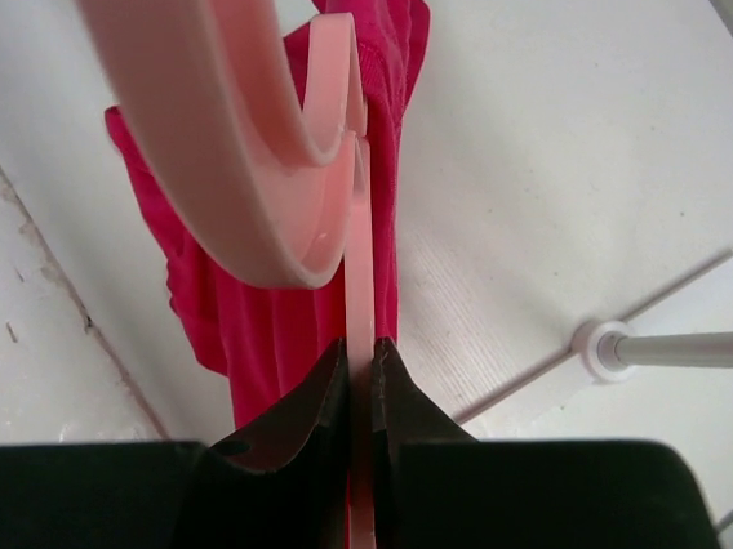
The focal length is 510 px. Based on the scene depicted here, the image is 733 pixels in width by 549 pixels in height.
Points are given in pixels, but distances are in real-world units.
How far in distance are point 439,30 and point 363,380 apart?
469 millimetres

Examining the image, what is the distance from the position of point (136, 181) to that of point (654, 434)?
0.526 meters

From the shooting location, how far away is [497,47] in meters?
0.503

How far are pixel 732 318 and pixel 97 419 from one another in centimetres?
59.7

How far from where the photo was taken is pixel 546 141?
0.497 metres

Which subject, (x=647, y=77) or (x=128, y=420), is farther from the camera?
(x=647, y=77)

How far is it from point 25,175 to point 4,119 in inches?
2.05

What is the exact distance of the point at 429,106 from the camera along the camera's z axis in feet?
1.595

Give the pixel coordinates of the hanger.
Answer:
(240, 139)

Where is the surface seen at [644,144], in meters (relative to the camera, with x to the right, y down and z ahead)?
(0.284, -0.132, 0.510)

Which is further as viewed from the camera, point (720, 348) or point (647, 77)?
point (647, 77)

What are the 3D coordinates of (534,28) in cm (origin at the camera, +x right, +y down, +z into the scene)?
(17.0, -24.8, 51.1)

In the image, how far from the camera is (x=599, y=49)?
1.695ft

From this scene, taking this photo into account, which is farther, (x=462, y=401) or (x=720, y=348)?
(x=462, y=401)

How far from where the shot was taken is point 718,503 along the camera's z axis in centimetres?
47.4

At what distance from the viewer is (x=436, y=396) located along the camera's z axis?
45.2 centimetres

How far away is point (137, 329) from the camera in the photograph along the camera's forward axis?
430 millimetres

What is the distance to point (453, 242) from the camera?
472mm
